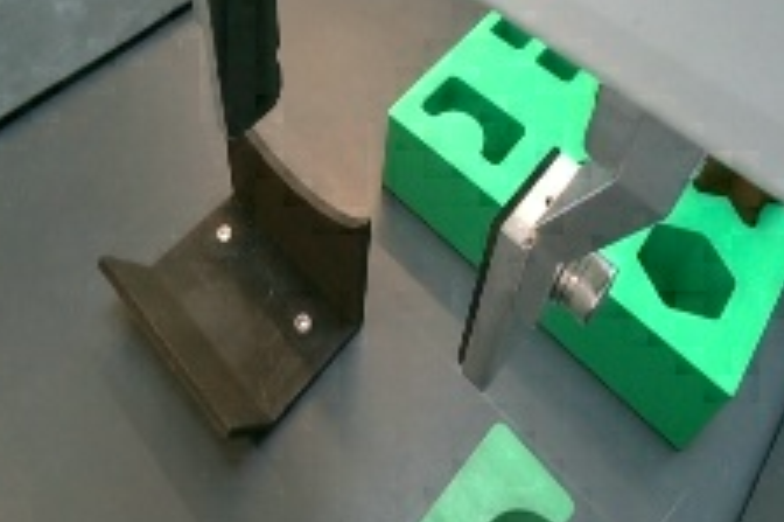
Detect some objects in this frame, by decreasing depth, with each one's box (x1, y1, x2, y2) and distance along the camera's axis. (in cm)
green shape sorter block: [385, 14, 598, 263]; 37.5 cm
black curved bracket: [102, 133, 371, 434]; 34.3 cm
brown star-shaped peg: [693, 158, 774, 228]; 32.4 cm

